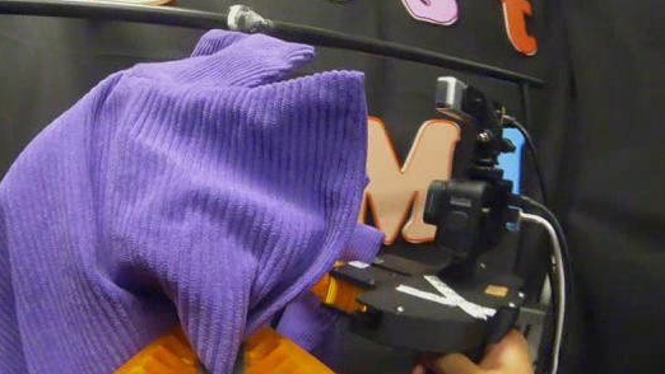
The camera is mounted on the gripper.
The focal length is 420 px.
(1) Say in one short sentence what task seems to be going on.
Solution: A purple ribbed garment or cloth seems to be being handled with two grippers, perhaps to hang it on or take it off a rail.
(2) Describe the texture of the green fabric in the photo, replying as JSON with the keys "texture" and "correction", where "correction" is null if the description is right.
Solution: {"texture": "ribbed, like corduroy", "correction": "The fabric is purple, not green."}
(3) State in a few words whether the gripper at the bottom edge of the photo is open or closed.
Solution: Apparently closed on the fabric
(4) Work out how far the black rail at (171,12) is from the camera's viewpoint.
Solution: 26.3cm
